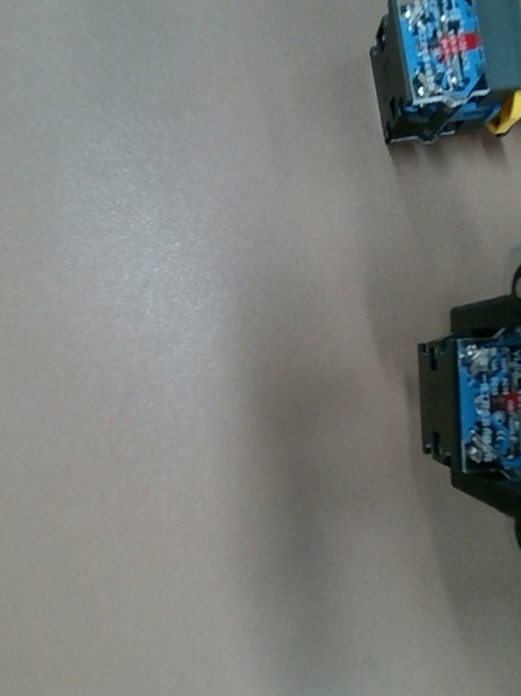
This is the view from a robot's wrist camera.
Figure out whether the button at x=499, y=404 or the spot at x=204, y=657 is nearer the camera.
The button at x=499, y=404.
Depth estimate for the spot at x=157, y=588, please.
172 millimetres.
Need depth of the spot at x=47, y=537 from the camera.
170 millimetres.
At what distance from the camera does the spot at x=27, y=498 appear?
170 millimetres.
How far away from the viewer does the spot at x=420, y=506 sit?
178 millimetres.
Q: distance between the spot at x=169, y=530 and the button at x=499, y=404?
107 millimetres.
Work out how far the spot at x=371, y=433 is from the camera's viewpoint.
178 millimetres.
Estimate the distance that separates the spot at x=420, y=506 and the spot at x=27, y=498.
127 millimetres.
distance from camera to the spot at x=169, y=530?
173 millimetres.
